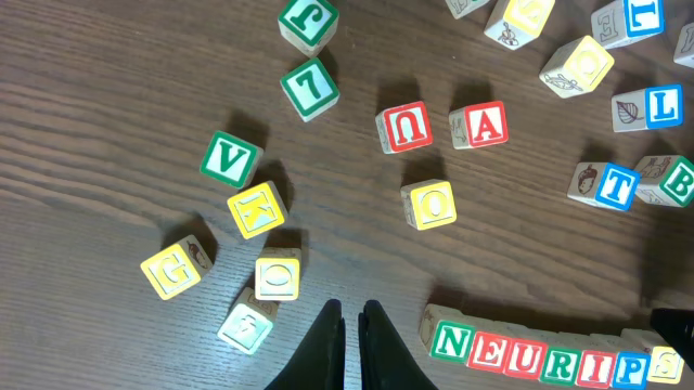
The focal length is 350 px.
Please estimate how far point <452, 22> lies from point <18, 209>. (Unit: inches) About 13.7 inches.
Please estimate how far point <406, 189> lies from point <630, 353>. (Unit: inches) About 8.8 inches.
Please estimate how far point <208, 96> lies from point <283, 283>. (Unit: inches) About 5.7 inches.
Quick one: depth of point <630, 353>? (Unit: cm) About 27.7 centimetres.
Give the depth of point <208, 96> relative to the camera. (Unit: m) About 0.256 metres.
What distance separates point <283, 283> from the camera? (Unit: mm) About 243 millimetres.
